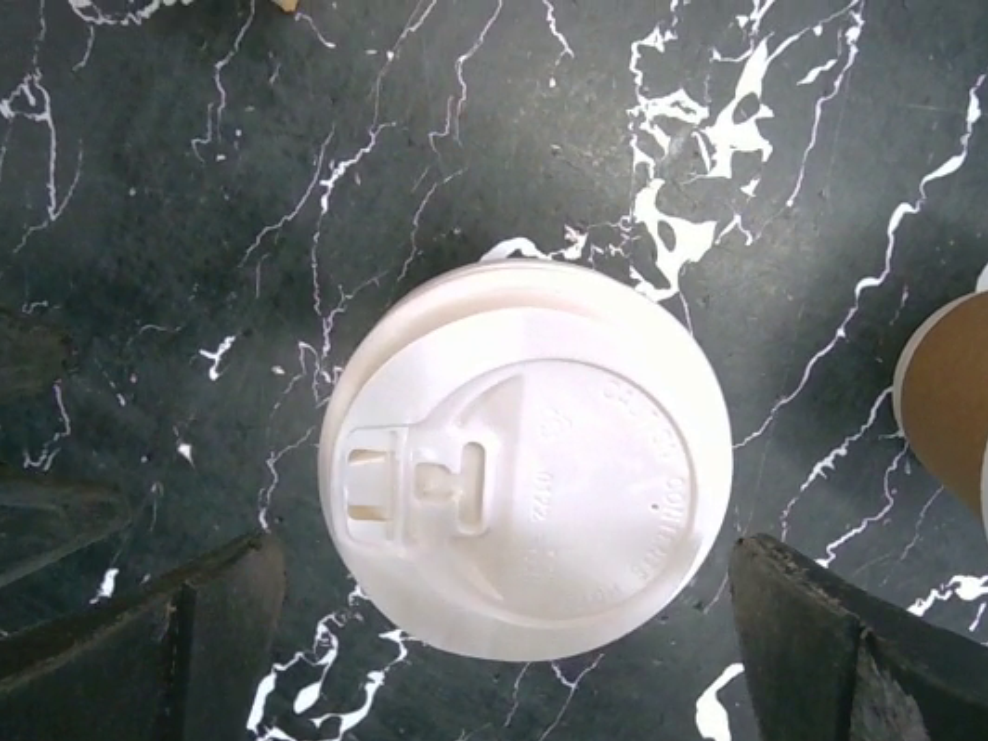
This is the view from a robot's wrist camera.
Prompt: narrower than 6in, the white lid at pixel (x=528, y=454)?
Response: yes

